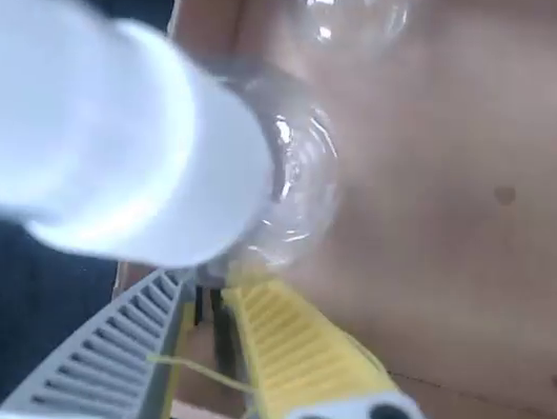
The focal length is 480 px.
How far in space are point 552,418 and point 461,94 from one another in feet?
0.353

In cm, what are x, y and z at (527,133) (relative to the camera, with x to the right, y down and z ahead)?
(7.8, -2.4, 15.5)

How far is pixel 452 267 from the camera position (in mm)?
161

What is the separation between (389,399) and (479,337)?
3.73 inches

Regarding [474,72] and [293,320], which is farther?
[474,72]

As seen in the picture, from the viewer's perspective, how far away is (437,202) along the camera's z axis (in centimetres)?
16.0

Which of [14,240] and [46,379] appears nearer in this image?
[46,379]

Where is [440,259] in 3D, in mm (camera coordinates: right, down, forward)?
(53, 16, 162)

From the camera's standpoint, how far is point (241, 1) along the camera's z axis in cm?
16.1

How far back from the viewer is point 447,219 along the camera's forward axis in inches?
6.31

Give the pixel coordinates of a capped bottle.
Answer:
(290, 181)

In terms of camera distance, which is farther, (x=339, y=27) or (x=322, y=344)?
(x=339, y=27)

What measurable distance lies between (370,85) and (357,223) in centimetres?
4.6

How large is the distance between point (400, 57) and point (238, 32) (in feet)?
0.182

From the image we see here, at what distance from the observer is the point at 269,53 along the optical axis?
0.163 m

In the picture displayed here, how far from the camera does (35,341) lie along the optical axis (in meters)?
0.189

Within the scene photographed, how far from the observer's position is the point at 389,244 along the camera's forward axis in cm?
16.4

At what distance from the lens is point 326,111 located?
0.163 m
